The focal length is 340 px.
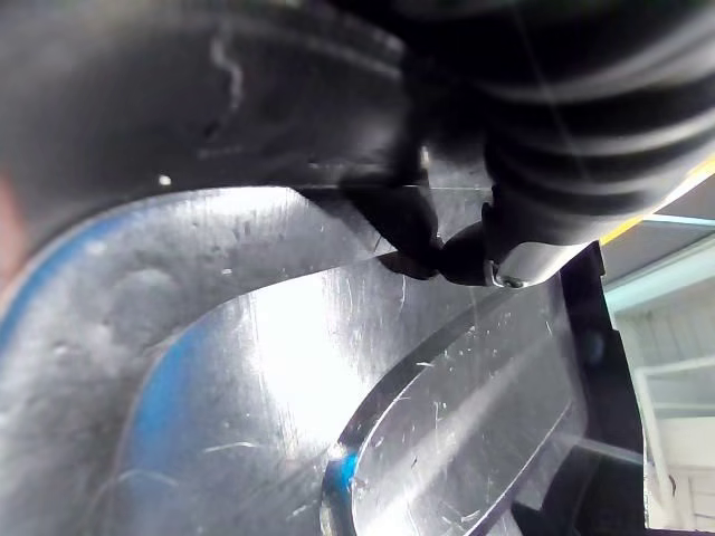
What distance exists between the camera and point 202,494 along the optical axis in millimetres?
73

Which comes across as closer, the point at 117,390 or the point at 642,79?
the point at 642,79

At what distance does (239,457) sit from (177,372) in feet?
0.08

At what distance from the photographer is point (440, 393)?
0.13m

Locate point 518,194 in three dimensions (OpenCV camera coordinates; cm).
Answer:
(3.2, -1.8, 7.2)

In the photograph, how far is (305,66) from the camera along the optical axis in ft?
0.21

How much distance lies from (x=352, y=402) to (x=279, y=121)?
76 millimetres

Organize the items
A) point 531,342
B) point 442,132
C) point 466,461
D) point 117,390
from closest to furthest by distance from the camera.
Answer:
point 117,390 → point 442,132 → point 466,461 → point 531,342

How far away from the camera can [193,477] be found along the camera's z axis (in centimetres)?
7.2

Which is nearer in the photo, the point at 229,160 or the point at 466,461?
the point at 229,160

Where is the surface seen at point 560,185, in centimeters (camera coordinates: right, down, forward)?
(3.7, -1.7, 6.4)

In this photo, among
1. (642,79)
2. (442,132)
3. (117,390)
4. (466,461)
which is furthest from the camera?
(466,461)

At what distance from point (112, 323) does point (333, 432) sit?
0.196 ft

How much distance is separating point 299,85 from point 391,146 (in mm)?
30

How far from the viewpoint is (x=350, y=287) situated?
3.85 inches

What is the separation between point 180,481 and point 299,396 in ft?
0.10

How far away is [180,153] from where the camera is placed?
0.07 meters

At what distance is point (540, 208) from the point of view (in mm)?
71

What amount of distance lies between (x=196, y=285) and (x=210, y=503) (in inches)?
1.88

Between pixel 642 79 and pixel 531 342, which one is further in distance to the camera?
pixel 531 342

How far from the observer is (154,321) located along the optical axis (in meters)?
0.07

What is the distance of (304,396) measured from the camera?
89mm

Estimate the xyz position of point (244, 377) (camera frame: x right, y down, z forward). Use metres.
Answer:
(-0.029, 0.023, 0.080)
